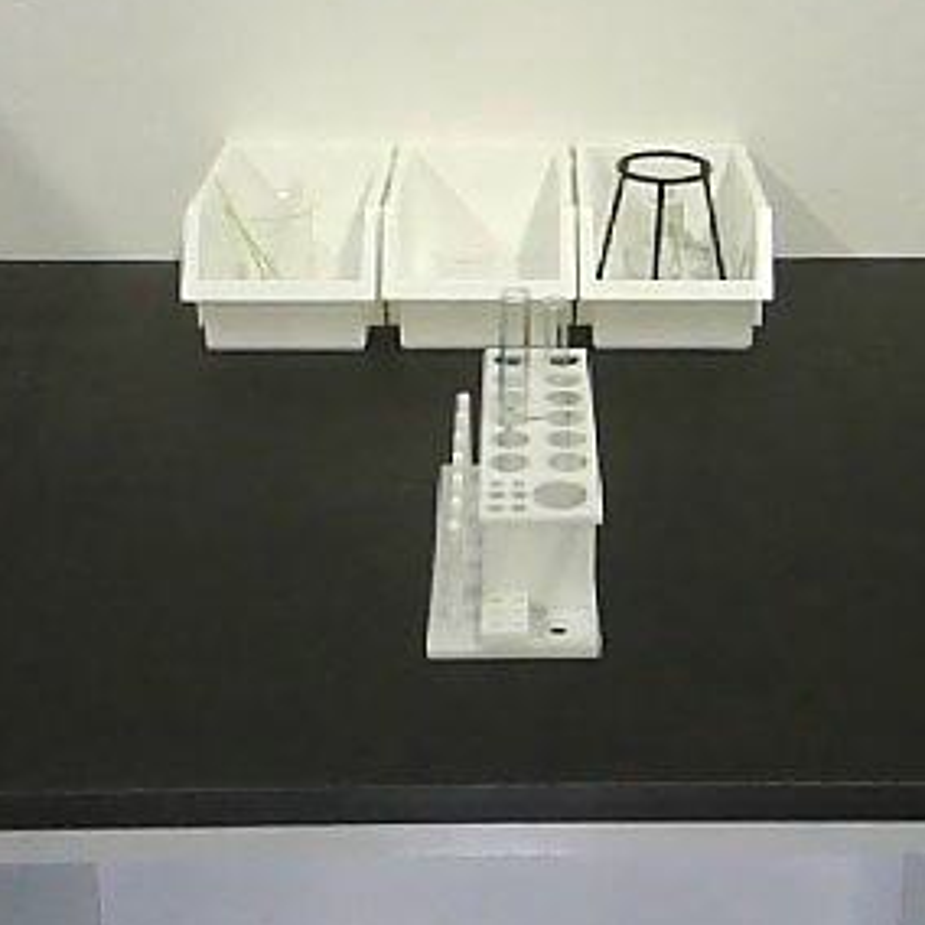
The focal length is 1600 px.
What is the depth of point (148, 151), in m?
1.455
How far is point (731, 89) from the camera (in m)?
1.434
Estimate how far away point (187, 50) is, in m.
1.413
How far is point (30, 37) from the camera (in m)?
1.424
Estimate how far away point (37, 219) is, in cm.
149.0
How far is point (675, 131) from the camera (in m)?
1.449
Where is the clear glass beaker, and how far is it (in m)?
(271, 190), 1.451 m
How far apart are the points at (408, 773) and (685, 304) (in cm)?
55.9
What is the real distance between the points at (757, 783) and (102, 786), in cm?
33.9
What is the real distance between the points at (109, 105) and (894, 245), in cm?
72.7
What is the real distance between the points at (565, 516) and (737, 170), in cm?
60.9
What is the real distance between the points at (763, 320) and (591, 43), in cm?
30.7
